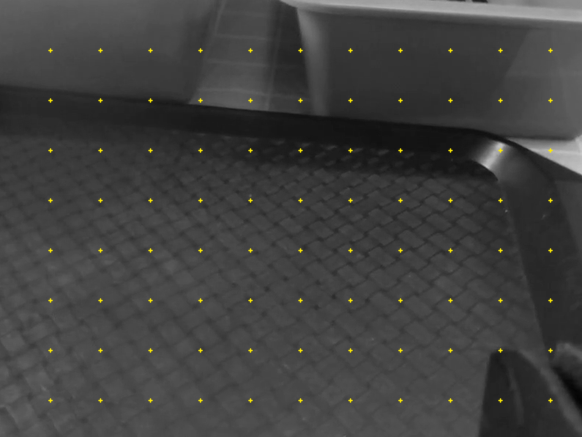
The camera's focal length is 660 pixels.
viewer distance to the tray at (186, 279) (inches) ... 11.8
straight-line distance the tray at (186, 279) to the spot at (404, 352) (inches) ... 4.0
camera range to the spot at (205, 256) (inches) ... 12.3
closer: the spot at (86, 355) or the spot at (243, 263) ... spot at (86, 355)
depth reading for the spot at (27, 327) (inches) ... 10.9
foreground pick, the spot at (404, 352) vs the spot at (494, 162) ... spot at (404, 352)
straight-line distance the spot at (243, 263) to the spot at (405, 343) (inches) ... 3.3
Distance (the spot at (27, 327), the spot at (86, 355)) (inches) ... 1.2
